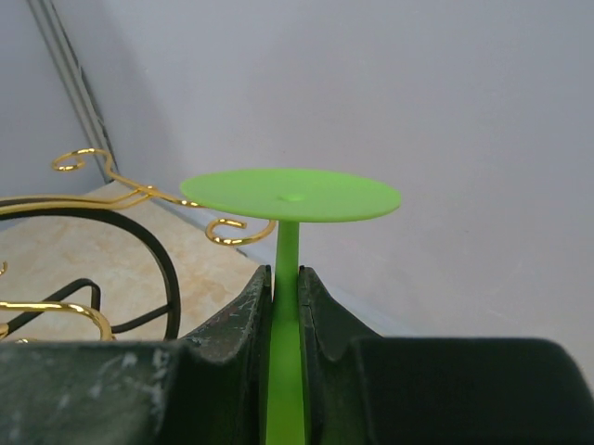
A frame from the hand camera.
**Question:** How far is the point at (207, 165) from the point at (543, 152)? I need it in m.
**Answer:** It comes to 0.47 m.

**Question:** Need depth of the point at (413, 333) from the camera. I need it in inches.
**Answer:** 18 in from the camera.

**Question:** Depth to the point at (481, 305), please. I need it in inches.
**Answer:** Roughly 15 in.

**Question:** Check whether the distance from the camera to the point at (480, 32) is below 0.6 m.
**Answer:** Yes.

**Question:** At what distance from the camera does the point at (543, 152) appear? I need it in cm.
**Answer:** About 27 cm from the camera.

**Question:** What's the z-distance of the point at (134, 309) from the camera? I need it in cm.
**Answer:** Estimated at 51 cm.

